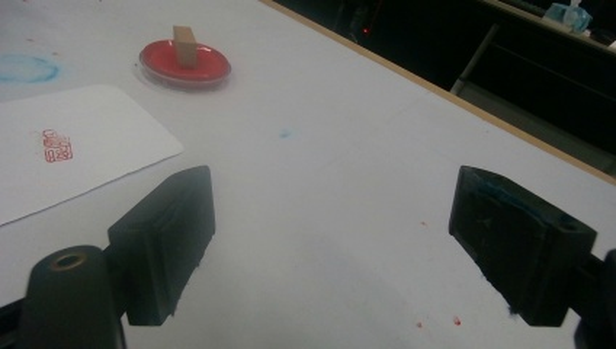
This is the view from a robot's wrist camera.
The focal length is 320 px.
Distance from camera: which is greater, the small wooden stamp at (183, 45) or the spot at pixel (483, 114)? the spot at pixel (483, 114)
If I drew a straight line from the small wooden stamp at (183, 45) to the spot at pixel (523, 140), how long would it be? 42.9 centimeters
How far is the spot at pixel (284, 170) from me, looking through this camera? 23.5 centimeters
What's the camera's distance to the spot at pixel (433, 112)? 39.1 centimeters
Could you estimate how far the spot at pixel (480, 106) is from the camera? 161.5 centimeters
